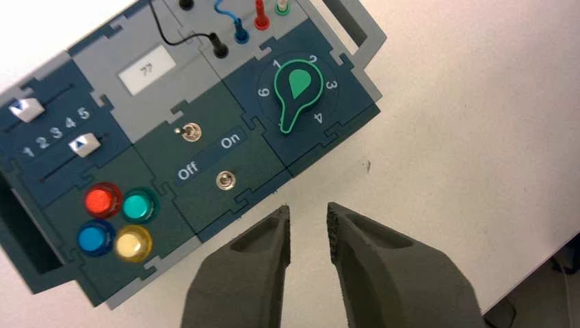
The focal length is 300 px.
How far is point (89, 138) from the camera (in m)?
0.254
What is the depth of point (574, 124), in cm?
35.6
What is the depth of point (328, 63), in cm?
26.9
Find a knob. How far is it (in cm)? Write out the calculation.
Position in the image: (299, 91)
Edge pixels: (277, 96), (320, 96)
Size in pixels = 320 - 277 = 43 px
Actual size: about 3.6 cm
Distance from the camera = focal length * actual size / size in pixels = 300 * 3.6 / 43 = 25.1 cm
